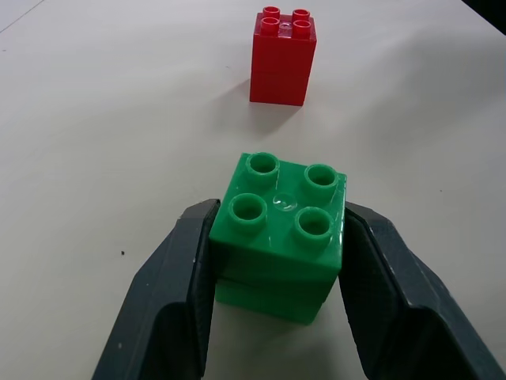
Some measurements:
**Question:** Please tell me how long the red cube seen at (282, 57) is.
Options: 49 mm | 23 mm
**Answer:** 49 mm

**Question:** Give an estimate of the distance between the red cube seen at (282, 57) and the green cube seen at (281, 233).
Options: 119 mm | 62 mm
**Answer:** 119 mm

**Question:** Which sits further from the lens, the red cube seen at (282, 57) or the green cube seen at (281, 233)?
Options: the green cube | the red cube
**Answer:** the red cube

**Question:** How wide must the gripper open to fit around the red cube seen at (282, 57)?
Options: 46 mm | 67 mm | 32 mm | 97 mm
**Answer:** 32 mm

